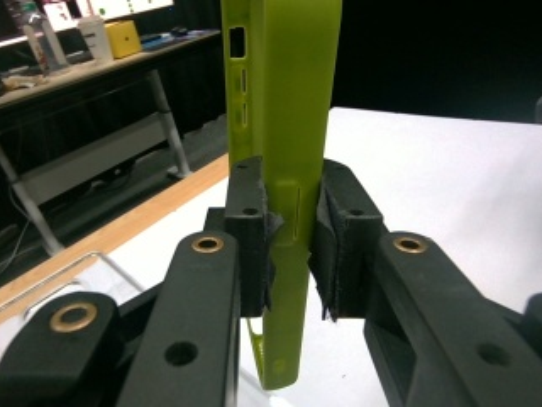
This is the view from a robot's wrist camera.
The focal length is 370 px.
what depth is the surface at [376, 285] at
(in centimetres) about 8.2 cm
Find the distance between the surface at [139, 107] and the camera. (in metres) about 1.874 m
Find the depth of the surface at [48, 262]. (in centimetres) about 47.5 cm
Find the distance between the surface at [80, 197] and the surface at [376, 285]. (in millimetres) about 2216 mm
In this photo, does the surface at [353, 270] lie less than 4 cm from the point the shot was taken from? no
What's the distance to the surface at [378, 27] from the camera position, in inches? about 40.8 in
